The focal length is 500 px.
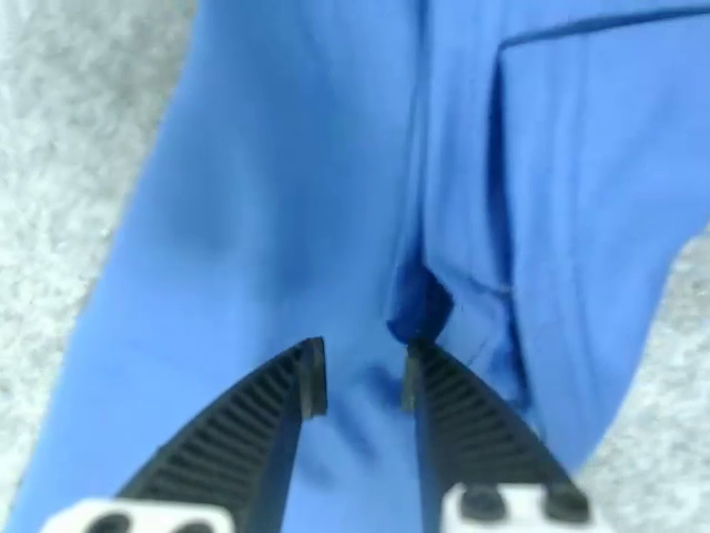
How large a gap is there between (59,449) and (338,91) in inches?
6.26

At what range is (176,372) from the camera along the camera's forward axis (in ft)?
0.55

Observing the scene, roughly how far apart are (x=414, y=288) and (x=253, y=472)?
2.53 inches

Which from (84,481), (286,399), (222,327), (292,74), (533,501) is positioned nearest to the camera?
(533,501)

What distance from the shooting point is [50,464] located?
0.18m

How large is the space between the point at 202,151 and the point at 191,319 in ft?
0.17

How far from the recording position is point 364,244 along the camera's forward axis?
0.472 feet

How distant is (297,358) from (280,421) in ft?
0.08

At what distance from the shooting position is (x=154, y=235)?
15.3 centimetres

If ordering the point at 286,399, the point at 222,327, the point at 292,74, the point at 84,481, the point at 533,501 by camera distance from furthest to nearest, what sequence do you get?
the point at 84,481 → the point at 222,327 → the point at 292,74 → the point at 286,399 → the point at 533,501

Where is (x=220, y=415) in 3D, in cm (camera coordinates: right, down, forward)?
(-2.7, 2.9, 9.9)

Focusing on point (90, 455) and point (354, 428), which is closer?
point (354, 428)

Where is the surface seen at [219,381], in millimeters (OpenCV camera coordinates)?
(-45, 37, 165)

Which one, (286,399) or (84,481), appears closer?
(286,399)

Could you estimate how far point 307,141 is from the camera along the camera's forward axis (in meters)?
0.14

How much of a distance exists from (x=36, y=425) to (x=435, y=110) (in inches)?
6.83

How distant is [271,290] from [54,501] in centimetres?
12.2

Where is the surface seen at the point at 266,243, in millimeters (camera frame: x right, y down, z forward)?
(-27, -7, 151)

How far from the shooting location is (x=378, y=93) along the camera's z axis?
0.426 feet

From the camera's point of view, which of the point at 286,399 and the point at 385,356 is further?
the point at 385,356

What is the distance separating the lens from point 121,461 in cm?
18.0

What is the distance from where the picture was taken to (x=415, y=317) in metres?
0.14

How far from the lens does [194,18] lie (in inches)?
5.37
